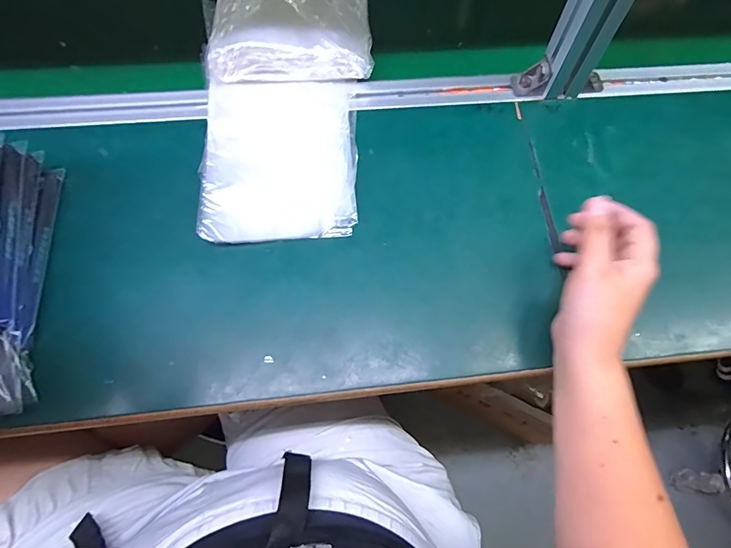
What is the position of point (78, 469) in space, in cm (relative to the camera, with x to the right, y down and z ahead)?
(-30.8, 21.1, 47.5)

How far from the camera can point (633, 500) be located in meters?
0.26

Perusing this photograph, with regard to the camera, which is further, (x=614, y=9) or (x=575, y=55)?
(x=575, y=55)

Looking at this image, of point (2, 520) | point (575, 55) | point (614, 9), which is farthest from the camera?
point (2, 520)

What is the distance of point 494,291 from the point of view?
0.37 metres

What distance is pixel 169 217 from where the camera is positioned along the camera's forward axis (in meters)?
0.42

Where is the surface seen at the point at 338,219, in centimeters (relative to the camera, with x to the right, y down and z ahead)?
(-2.4, -5.3, 39.7)

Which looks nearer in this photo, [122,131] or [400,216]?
[400,216]

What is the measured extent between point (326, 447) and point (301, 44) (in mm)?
429

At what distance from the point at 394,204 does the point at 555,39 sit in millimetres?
245

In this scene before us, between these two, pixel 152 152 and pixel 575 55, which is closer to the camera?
pixel 575 55

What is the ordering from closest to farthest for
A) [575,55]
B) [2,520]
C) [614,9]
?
[614,9] → [575,55] → [2,520]

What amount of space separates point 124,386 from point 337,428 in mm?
210

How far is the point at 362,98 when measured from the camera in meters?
0.45

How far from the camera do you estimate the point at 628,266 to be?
29.1cm

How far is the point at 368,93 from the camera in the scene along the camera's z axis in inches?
18.06

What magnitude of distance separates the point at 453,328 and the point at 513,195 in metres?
0.15

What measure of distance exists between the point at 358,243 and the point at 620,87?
0.37 meters

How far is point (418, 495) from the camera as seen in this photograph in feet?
1.40

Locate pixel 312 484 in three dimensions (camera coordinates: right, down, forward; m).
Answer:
(-0.044, 0.180, 0.361)

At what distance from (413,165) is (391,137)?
0.04 meters

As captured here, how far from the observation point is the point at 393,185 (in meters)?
0.41

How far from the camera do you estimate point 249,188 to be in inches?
16.15
